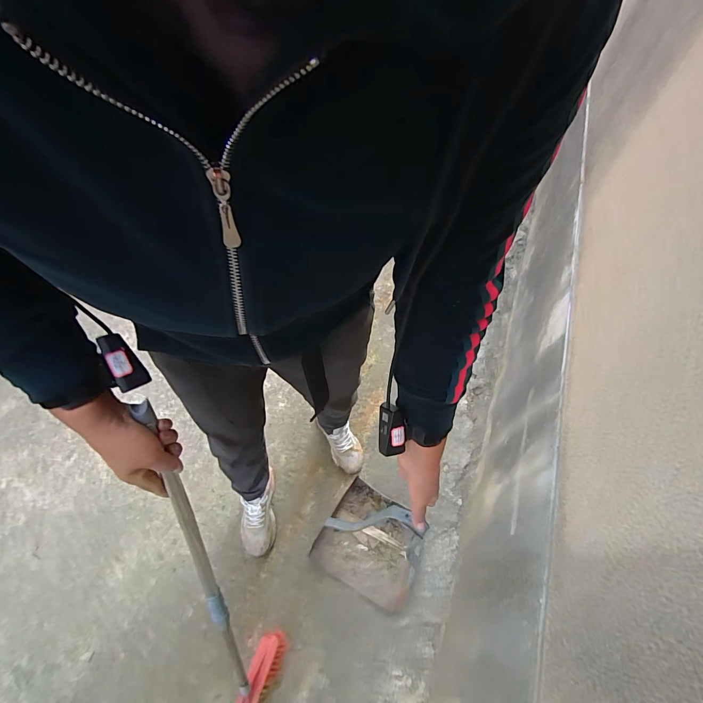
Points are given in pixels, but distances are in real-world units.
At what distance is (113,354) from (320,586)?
95.5cm

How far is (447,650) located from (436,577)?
0.172 metres

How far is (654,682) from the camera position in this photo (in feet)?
1.158

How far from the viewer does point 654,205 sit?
732 millimetres

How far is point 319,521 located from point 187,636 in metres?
0.455

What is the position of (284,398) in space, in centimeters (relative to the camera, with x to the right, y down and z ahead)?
(-26.1, 18.2, 135.9)

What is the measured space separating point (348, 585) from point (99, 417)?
94.4 centimetres

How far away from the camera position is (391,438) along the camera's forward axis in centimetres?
46.7

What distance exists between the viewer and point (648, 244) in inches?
27.12

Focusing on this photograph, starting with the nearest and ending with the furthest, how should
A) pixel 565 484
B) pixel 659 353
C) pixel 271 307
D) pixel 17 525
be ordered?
pixel 271 307
pixel 659 353
pixel 565 484
pixel 17 525

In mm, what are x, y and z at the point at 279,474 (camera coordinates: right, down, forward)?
(-253, 433, 1228)

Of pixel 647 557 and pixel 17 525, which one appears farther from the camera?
pixel 17 525

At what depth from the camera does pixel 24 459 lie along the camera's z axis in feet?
3.899

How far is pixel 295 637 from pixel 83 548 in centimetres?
69.8

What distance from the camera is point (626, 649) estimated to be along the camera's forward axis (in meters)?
0.397

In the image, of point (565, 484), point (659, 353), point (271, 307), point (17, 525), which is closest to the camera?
point (271, 307)

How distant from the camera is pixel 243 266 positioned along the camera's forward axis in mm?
219

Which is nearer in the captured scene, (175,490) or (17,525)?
(175,490)

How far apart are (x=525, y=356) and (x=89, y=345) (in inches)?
44.58

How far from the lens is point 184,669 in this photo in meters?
0.934

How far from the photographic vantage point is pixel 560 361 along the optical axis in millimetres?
859

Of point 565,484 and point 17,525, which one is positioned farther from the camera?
point 17,525

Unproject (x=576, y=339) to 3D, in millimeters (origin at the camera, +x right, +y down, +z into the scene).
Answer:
(531, -28, 822)
